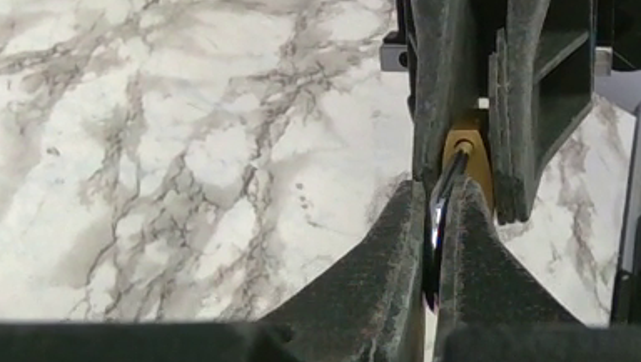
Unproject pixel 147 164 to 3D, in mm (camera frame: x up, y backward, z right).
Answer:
(13, -538, -116)

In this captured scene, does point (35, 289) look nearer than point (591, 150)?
Yes

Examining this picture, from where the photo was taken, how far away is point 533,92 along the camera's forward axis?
174 millimetres

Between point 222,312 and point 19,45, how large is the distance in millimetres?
255

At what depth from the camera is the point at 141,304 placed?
46.9 cm

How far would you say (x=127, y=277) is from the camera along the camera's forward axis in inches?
18.77

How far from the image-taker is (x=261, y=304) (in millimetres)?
492

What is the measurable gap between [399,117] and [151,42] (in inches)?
8.62

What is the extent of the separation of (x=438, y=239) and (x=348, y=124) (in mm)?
522

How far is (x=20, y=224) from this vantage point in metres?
0.479

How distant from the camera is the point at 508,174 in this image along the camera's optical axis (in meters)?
0.166

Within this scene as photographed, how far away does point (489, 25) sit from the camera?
195mm

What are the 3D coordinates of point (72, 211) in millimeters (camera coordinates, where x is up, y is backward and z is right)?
(-17, -495, -150)

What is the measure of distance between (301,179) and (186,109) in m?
0.103

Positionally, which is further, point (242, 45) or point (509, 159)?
point (242, 45)

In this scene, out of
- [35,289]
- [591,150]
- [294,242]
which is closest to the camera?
[35,289]

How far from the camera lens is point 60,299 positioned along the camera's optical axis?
0.456 m

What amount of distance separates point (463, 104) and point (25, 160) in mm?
394

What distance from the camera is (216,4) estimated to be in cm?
67.9

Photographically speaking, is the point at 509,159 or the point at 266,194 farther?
the point at 266,194

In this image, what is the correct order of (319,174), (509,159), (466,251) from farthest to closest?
(319,174) → (509,159) → (466,251)

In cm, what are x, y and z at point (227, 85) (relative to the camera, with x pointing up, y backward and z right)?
(7.9, -61.4, -7.3)

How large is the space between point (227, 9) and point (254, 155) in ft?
0.584
